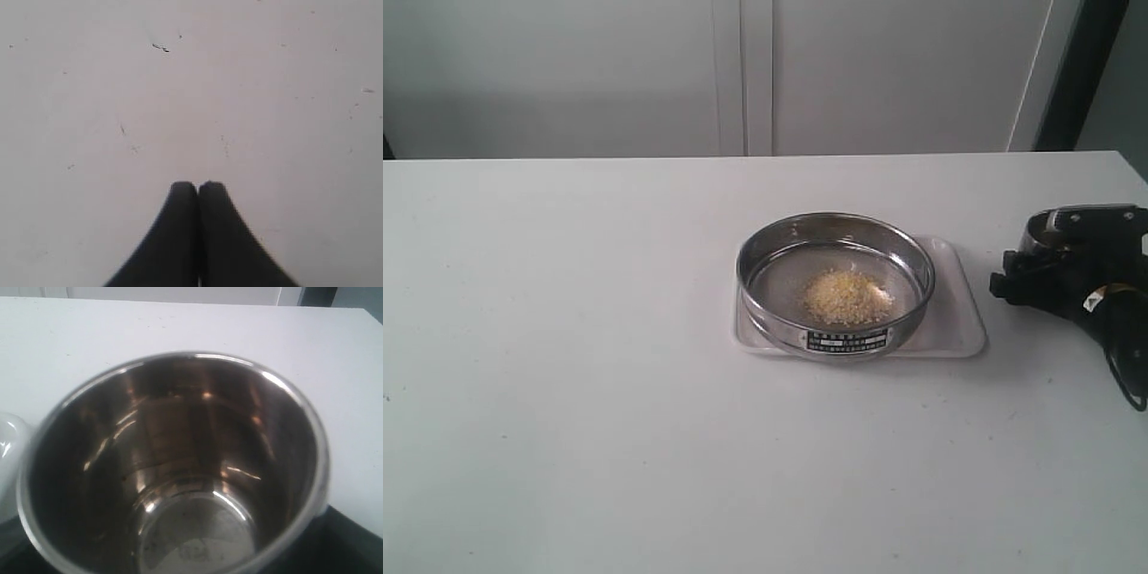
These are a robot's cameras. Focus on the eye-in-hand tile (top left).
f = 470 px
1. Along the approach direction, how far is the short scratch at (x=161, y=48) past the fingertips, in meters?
0.207
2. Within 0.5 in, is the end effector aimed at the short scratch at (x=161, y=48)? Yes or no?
no
